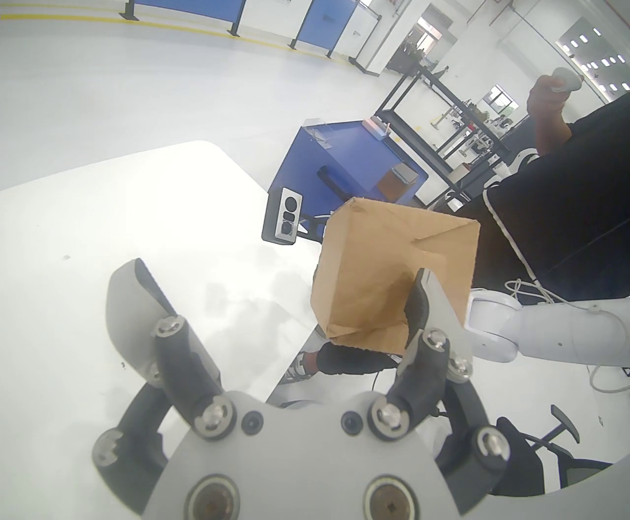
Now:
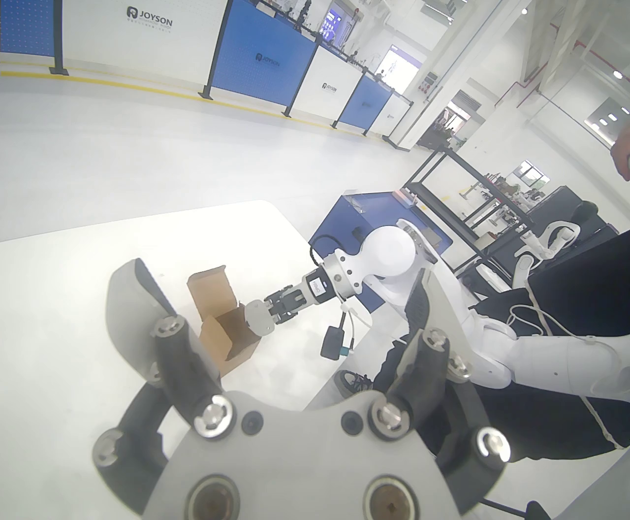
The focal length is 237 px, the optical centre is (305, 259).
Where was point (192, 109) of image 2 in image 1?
[115, 34]
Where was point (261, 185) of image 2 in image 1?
[211, 124]
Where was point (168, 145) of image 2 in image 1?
[87, 83]
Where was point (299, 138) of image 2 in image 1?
[252, 62]
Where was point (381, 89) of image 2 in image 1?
[344, 1]
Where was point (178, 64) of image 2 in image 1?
out of view
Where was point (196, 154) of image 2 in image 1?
[124, 90]
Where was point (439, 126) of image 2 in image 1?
[409, 46]
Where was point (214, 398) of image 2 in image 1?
on the gripper
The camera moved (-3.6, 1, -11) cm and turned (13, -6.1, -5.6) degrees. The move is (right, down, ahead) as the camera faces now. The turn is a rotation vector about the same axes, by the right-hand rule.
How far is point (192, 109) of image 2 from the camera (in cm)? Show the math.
Same point in image 1: (115, 34)
Lens distortion: too large to triangulate
Depth by eye ~ 257.2 cm
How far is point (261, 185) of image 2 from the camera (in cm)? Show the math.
Same point in image 1: (211, 124)
Lens distortion: small
With the camera's turn undone = (211, 124) rotated by (-13, 6.1, 5.6) degrees = (256, 185)
Disparity in x = 256 - 261 = -5 px, too small to triangulate
Depth by eye ~ 224.9 cm
